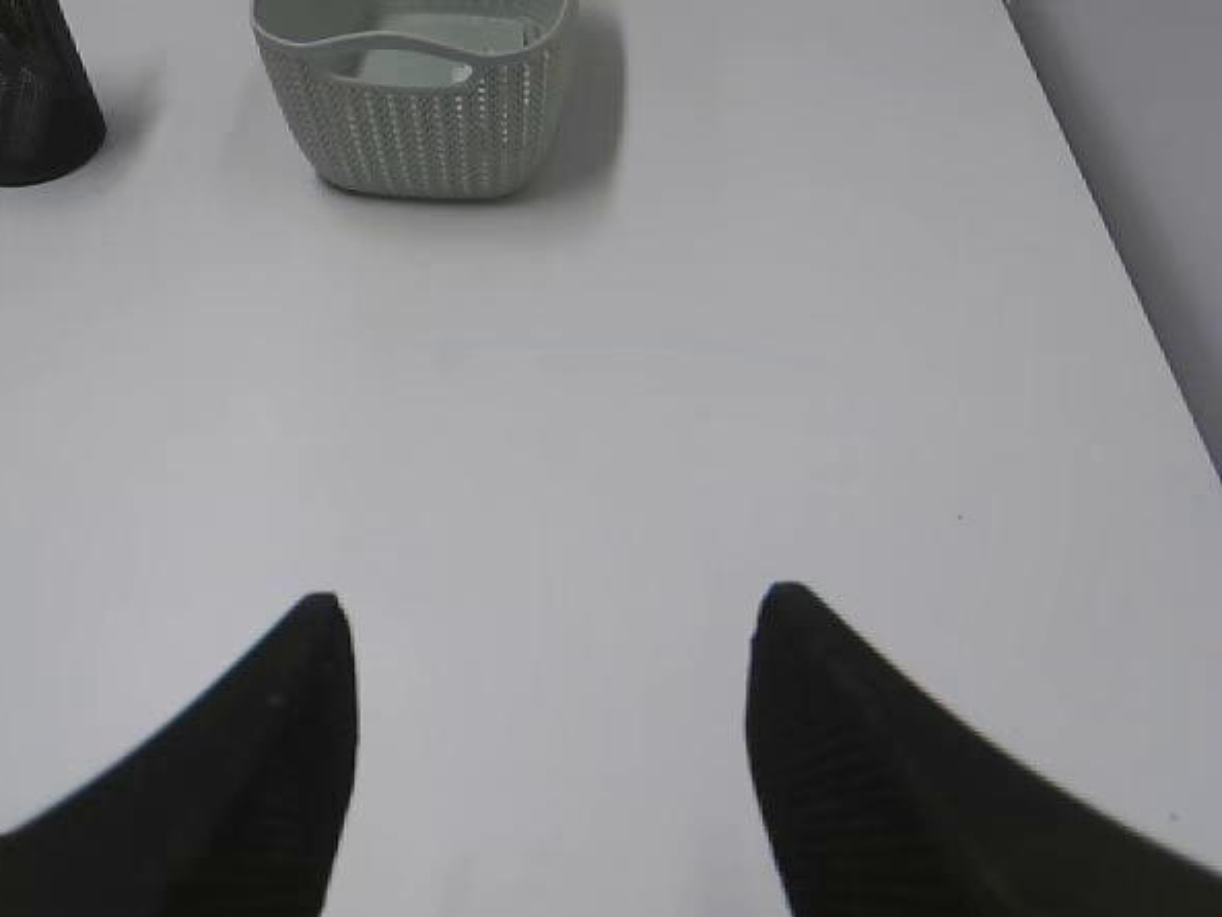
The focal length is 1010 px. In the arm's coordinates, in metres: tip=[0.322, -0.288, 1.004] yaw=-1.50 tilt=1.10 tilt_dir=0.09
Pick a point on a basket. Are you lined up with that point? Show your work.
Basket: at (409, 97)
Where the gripper would land if it went straight down: below the image
Error right in the image ≈ -0.064 m
Error up in the image ≈ 0.357 m
Image right, in the arm's axes = (cos(yaw), sin(yaw)) = (cos(-1.50), sin(-1.50)) = (0.071, -0.997)
Image up, in the arm's axes = (-sin(yaw), cos(yaw)) = (0.997, 0.071)
Move = error right × image right + error up × image up = -0.064 × (0.071, -0.997) + 0.357 × (0.997, 0.071) = (0.351, 0.089) m
Goal = tip + move = (0.322, -0.288) + (0.351, 0.089) = (0.673, -0.199) m
Length of the move = √(0.351² + 0.089²) = 0.362 m
Lined up (within 0.02 m)? 0.362 ≥ 0.02, so no
